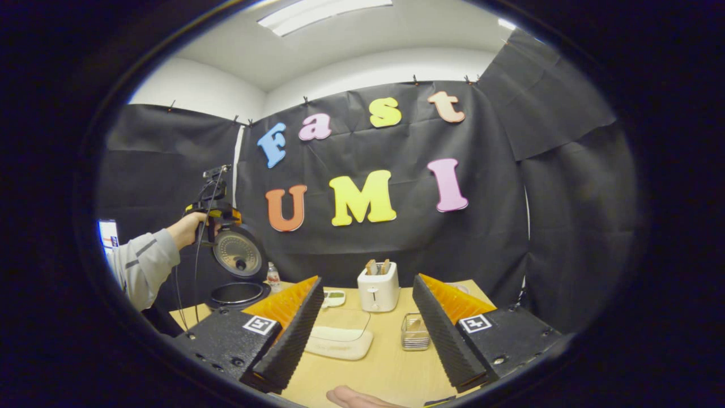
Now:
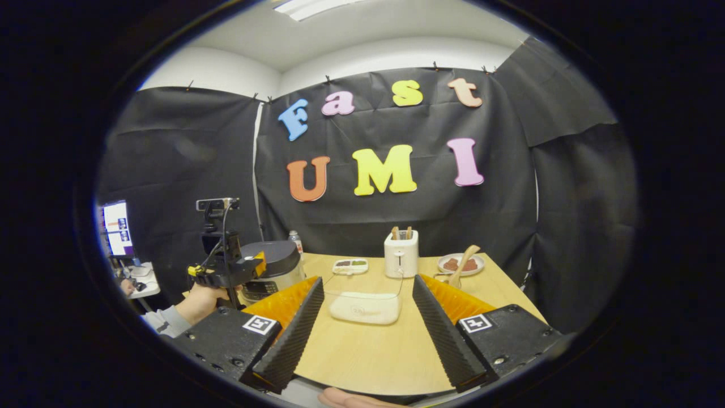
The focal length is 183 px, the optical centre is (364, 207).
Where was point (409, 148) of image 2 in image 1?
[387, 174]
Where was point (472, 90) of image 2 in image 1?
[454, 104]
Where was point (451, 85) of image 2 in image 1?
[432, 100]
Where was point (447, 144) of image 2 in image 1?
[428, 166]
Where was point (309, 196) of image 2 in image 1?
[288, 226]
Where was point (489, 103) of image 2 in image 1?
[472, 117]
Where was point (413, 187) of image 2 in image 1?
[392, 215]
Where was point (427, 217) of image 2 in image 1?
[408, 246]
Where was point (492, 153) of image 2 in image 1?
[477, 172]
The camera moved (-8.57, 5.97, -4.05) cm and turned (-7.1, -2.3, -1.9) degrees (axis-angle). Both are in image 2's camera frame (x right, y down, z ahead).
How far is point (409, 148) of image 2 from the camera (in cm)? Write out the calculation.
Match in image 1: (387, 174)
Lens distortion: too large to triangulate
Estimated depth ≈ 98.1 cm
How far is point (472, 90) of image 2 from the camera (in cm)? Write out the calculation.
Match in image 1: (454, 104)
Lens distortion: too large to triangulate
Estimated depth ≈ 82.1 cm
